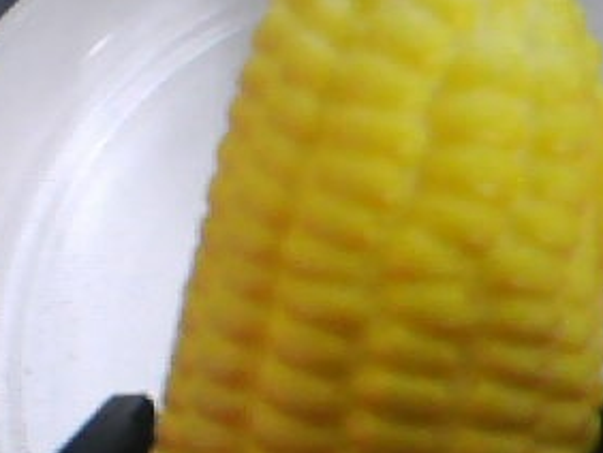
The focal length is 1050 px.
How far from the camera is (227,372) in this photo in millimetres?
93

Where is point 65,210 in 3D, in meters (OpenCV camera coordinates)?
(-0.045, -0.003, 0.203)

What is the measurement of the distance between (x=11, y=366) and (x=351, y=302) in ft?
0.439

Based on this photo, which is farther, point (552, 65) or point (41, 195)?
point (41, 195)

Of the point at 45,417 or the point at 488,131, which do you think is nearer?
the point at 488,131

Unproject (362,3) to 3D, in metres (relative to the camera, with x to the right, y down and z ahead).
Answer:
(0.005, -0.019, 0.089)

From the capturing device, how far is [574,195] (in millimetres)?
91

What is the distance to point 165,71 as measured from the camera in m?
0.194

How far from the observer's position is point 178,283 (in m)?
0.207

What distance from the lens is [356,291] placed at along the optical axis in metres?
0.089

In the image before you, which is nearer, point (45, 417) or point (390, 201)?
point (390, 201)

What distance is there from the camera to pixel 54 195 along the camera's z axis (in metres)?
0.201

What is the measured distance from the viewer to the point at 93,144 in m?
0.199

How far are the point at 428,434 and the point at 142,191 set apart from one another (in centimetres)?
12.4

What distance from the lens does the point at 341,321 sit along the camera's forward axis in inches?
3.51

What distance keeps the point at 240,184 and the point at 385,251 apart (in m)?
0.016

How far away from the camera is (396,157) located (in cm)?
8.8

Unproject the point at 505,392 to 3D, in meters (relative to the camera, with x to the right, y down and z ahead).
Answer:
(0.018, 0.014, 0.091)

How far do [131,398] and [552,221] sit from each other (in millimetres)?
48
